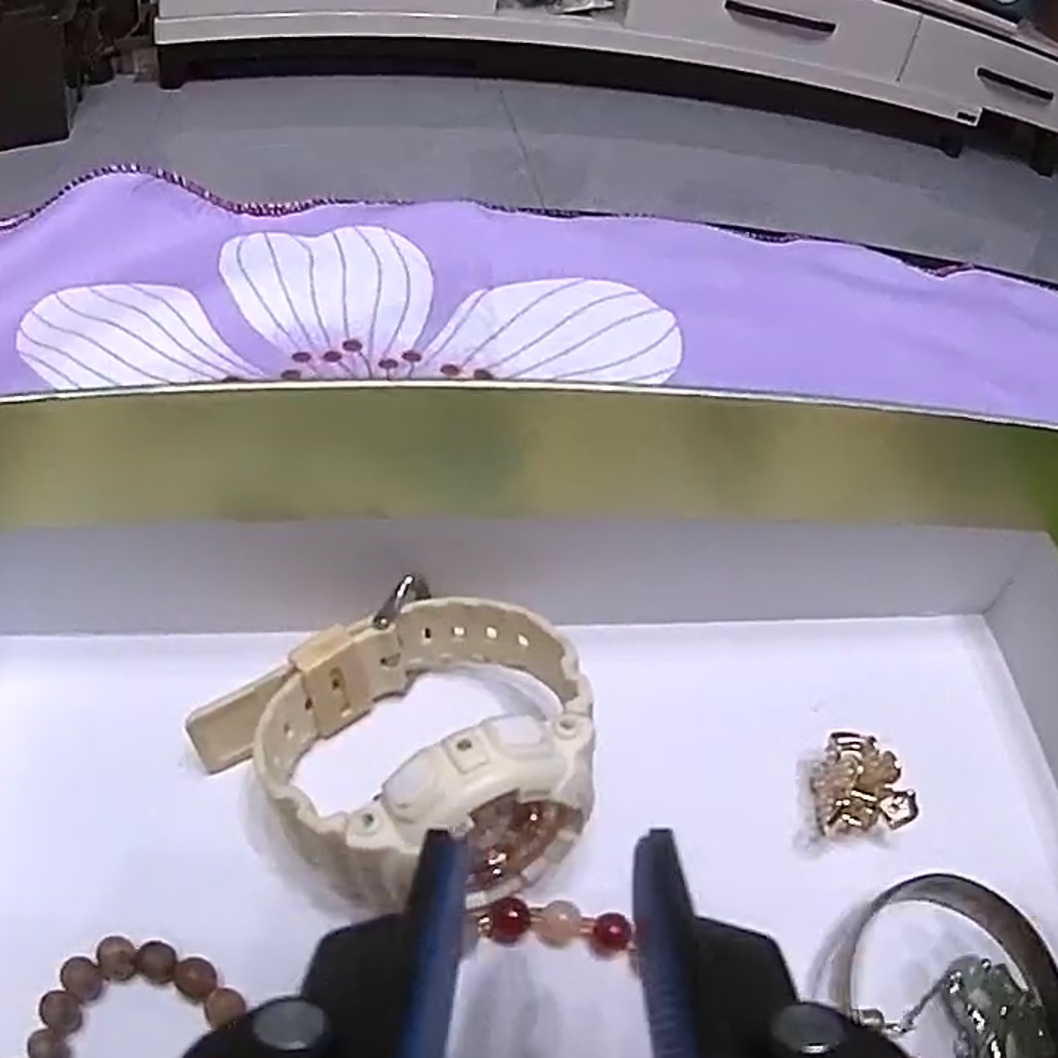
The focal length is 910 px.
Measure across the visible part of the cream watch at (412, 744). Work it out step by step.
Actual size ≈ 6.2 cm
Opposite edges: (337, 626), (507, 893)
Size in pixels = sqrt((507 - 337)^2 + (893 - 626)^2) = 317 px
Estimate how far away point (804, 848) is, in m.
0.190
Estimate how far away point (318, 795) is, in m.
0.180
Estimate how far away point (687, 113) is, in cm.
153.4
